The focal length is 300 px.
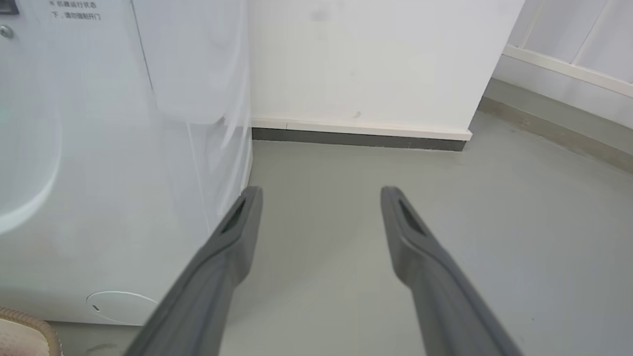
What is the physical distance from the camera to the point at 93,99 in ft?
0.728

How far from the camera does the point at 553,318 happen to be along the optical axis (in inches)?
22.42

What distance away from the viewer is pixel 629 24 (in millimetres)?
1021

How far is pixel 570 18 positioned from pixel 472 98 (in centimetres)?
69.0

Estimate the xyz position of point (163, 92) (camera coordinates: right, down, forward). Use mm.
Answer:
(-124, -69, 242)

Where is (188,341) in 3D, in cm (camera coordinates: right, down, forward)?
(-2.7, 3.5, 6.3)

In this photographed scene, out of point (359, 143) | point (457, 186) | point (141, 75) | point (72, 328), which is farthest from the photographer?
point (359, 143)

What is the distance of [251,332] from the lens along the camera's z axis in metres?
0.508

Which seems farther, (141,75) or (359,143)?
(359,143)

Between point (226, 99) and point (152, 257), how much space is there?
10.33 inches

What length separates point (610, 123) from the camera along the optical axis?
117.7 cm

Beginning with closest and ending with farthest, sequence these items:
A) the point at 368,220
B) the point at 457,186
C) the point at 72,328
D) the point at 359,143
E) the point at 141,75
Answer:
the point at 141,75, the point at 72,328, the point at 368,220, the point at 457,186, the point at 359,143

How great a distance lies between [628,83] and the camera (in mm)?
1098

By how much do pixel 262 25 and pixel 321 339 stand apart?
725mm

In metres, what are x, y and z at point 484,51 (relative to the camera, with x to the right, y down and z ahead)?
(0.457, -0.346, 0.805)

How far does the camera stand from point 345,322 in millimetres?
532

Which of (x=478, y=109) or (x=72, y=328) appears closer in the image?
(x=72, y=328)

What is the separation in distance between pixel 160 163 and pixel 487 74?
0.891m

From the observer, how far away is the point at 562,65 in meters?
1.213

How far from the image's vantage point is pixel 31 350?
370 mm

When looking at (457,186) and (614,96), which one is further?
(614,96)

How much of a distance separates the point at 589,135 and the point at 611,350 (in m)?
0.865

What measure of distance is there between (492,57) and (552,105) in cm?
70.0
